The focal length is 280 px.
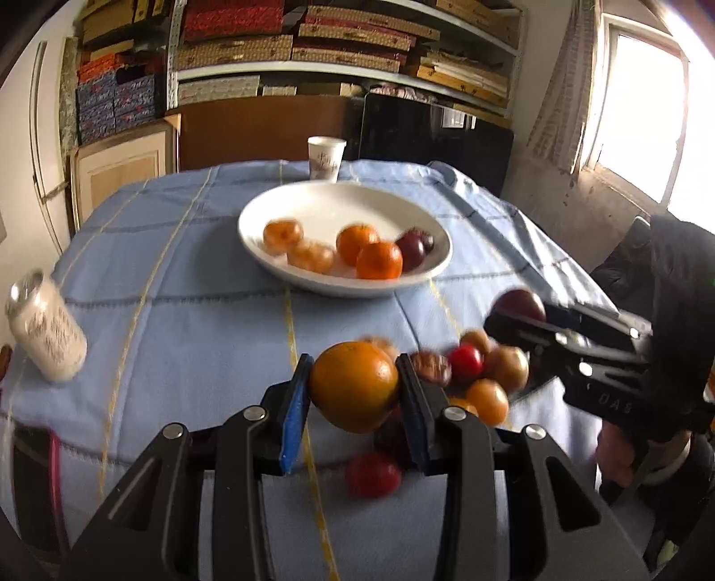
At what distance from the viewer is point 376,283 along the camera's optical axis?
23.2 centimetres

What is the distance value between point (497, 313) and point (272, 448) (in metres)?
0.137

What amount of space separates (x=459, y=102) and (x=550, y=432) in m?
1.686

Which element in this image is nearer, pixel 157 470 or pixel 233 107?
pixel 157 470

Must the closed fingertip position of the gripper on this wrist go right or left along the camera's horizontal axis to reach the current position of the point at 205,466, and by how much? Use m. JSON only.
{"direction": "left", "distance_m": 0.044}

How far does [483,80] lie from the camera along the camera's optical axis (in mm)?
1085

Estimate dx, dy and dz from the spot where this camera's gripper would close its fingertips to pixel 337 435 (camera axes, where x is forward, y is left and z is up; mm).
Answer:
(37, 11, -59)

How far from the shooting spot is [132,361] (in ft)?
0.569

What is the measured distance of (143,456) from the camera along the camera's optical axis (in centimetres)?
5.0

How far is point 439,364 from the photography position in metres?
0.198

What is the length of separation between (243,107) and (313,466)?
132.8 centimetres

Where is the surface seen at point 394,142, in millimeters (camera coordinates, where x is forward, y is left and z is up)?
(1177, -196, 735)

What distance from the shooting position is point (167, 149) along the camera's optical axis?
0.881 meters

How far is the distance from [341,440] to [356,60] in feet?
4.684

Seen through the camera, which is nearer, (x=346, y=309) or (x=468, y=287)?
(x=346, y=309)

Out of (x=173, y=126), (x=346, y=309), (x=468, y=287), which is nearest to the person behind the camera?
(x=346, y=309)

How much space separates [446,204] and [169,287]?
1.618ft

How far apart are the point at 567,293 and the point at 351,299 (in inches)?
13.58

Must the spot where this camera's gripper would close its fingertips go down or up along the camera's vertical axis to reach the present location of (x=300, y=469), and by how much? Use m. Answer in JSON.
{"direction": "down", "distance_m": 0.075}

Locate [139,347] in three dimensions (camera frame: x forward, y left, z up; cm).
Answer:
(18.5, 18.9, -4.6)

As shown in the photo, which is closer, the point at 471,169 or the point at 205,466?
the point at 205,466

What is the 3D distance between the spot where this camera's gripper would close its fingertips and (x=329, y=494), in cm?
8.8

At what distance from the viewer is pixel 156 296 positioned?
230mm

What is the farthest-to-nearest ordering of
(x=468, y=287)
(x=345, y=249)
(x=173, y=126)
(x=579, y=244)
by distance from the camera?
1. (x=579, y=244)
2. (x=173, y=126)
3. (x=468, y=287)
4. (x=345, y=249)

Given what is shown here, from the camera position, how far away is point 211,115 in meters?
0.918

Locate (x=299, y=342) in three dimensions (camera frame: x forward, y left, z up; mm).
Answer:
(221, 45, -39)

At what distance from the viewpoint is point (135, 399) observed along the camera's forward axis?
0.151 meters
